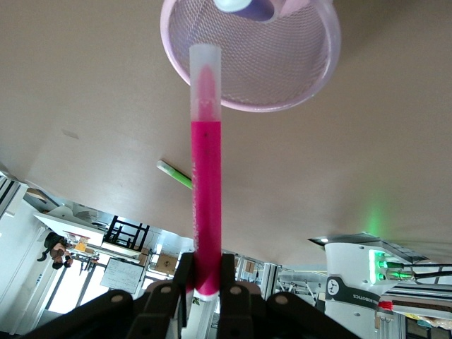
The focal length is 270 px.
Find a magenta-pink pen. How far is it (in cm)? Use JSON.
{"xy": [205, 56], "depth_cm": 11.6}
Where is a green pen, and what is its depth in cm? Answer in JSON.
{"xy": [162, 165], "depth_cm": 52.1}
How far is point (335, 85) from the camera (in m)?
0.262
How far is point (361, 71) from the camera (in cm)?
24.1
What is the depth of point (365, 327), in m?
0.621
